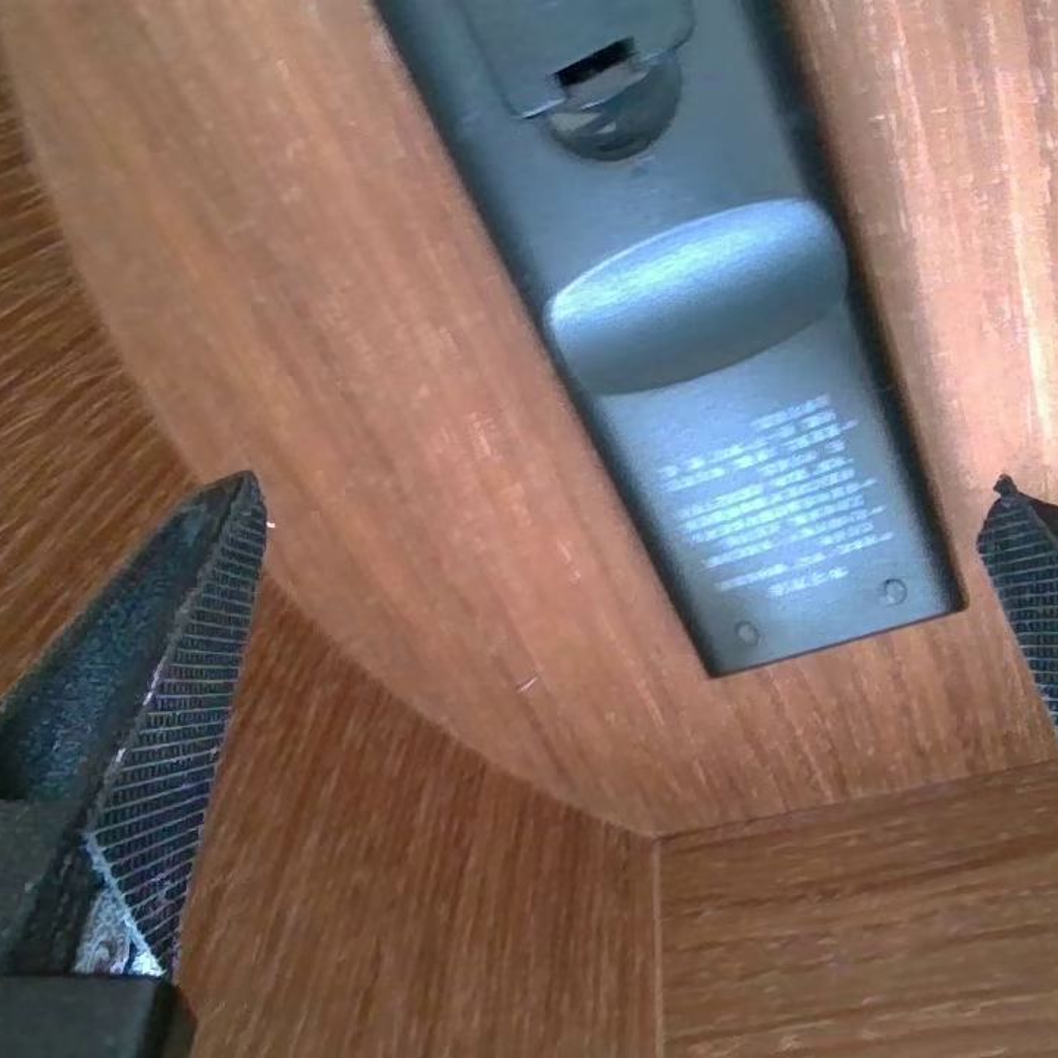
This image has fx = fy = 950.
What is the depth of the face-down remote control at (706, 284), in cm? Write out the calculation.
Real span ≈ 4.7 cm
Edges: (554, 360), (837, 220)
Span in pixels = sqrt((837 - 554)^2 + (360 - 220)^2) = 316 px
Distance = focal length * real span / span in pixels = 950 * 4.7 / 316 = 14.1 cm
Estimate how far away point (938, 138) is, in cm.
14.6
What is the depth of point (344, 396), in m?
0.184
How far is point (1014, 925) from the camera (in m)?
0.191
